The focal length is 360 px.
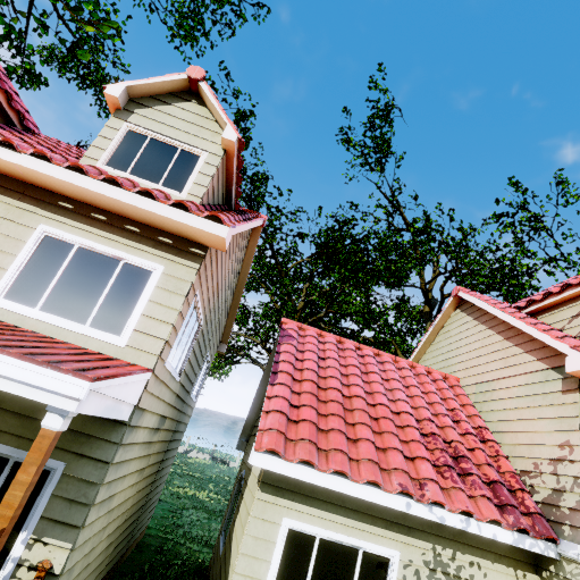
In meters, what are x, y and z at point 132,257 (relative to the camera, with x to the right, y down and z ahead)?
(-2.51, -0.52, 5.89)

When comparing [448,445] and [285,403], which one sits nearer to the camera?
[285,403]

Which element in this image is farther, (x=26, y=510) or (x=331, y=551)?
(x=331, y=551)

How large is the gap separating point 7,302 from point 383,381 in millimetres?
7425

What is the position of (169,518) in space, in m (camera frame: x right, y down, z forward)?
(-4.64, 8.84, 13.99)

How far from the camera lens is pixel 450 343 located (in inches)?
444

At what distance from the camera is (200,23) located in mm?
23224

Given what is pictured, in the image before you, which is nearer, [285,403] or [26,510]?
[26,510]

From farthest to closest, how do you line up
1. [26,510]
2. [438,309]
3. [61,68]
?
[61,68]
[438,309]
[26,510]

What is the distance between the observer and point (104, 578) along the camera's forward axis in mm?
7213

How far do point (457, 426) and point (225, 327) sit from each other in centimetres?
832

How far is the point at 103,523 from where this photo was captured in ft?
18.0

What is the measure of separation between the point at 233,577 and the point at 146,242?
528 centimetres

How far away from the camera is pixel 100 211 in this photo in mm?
6101

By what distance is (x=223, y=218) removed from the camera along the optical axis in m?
5.81

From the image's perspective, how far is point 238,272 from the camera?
1186cm

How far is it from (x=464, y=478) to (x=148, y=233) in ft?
23.1

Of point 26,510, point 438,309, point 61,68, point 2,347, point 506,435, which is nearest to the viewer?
point 2,347

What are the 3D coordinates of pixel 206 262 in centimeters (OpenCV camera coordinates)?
(-144, -46, 631)

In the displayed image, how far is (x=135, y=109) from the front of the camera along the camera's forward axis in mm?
6966

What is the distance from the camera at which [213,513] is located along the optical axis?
1690 centimetres

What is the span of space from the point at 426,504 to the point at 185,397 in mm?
6323

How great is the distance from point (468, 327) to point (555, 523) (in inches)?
217
